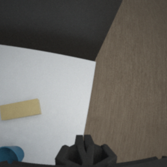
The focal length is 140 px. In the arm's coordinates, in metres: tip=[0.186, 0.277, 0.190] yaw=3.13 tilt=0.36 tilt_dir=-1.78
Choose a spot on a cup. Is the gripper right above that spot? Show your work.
Cup: at (8, 154)
Spot straight below the gripper: (72, 130)
Offset right in the image ≈ -0.209 m
Offset up in the image ≈ -0.091 m
Image right, in the arm's axes = (cos(yaw), sin(yaw)) = (cos(3.13), sin(3.13)) = (-1.000, 0.012)
Image up, in the arm's axes = (-sin(yaw), cos(yaw)) = (-0.012, -1.000)
Move = offset right × image right + offset up × image up = -0.209 × (-1.000, 0.012) + (-0.091) × (-0.012, -1.000) = (0.210, 0.088) m
Target = tip + move = (0.186, 0.277) + (0.210, 0.088) = (0.396, 0.365) m
Length of the move = √(0.210² + 0.088²) = 0.228 m
Lined up (within 0.02 m)? 0.228 ≥ 0.02, so no
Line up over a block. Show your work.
Block: at (20, 109)
Spot straight below the gripper: (72, 130)
Offset right in the image ≈ -0.163 m
Offset up in the image ≈ 0.061 m
Image right, in the arm's axes = (cos(yaw), sin(yaw)) = (cos(3.13), sin(3.13)) = (-1.000, 0.012)
Image up, in the arm's axes = (-sin(yaw), cos(yaw)) = (-0.012, -1.000)
Move = offset right × image right + offset up × image up = -0.163 × (-1.000, 0.012) + 0.061 × (-0.012, -1.000) = (0.162, -0.063) m
Target = tip + move = (0.186, 0.277) + (0.162, -0.063) = (0.348, 0.214) m
Length of the move = √(0.162² + (-0.063)²) = 0.174 m
Lined up before moving (within 0.02 m)? 0.174 ≥ 0.02, so no
